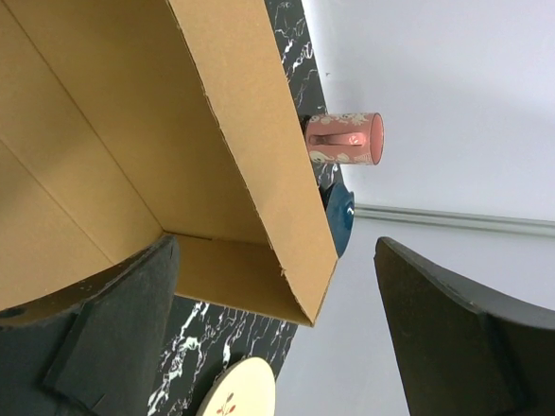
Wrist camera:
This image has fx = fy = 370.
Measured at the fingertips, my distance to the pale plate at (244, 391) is 441 millimeters.
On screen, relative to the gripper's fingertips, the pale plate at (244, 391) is lower.
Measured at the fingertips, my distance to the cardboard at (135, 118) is 161 millimeters.
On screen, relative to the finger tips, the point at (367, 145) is higher.
